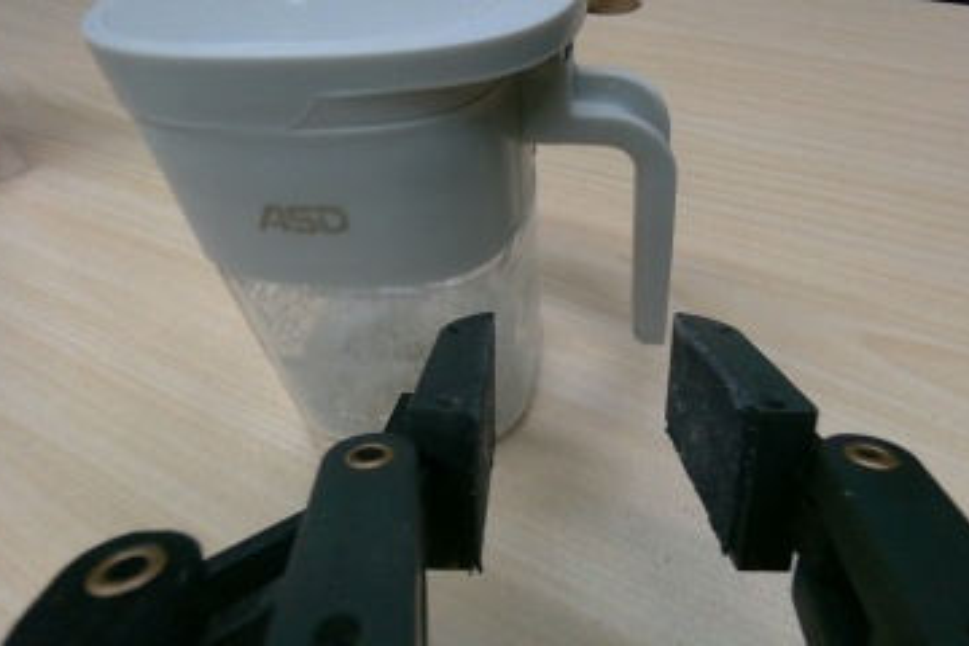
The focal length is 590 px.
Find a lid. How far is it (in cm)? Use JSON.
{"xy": [222, 52], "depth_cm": 8.5}
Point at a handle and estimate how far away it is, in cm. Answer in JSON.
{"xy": [590, 106], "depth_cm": 11.8}
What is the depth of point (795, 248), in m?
0.226
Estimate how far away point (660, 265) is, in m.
0.143
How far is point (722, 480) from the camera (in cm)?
7.9
